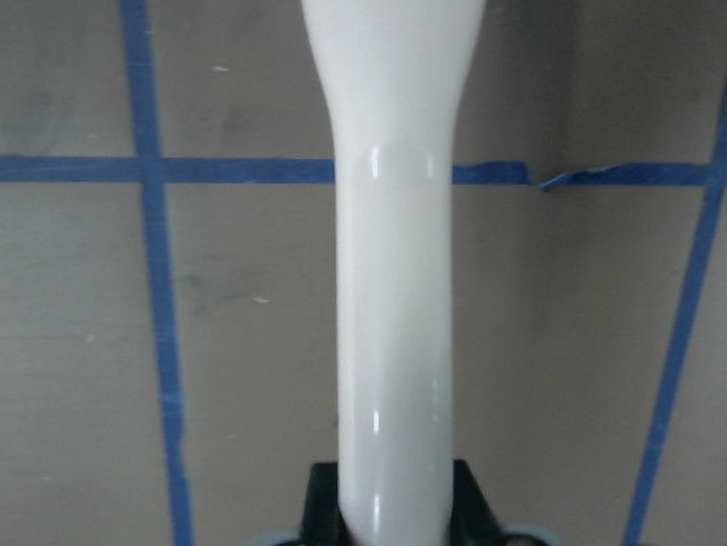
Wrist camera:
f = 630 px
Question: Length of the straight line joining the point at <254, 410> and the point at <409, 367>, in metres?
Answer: Approximately 0.17 m.

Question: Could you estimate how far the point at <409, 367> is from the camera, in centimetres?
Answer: Its depth is about 13 cm.

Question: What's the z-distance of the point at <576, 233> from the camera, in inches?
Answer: Its depth is about 11 in.

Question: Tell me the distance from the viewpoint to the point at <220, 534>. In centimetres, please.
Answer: 31 cm.

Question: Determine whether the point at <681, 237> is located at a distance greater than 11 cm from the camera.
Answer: Yep

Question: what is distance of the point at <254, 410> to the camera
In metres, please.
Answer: The point at <254, 410> sits about 0.29 m away.

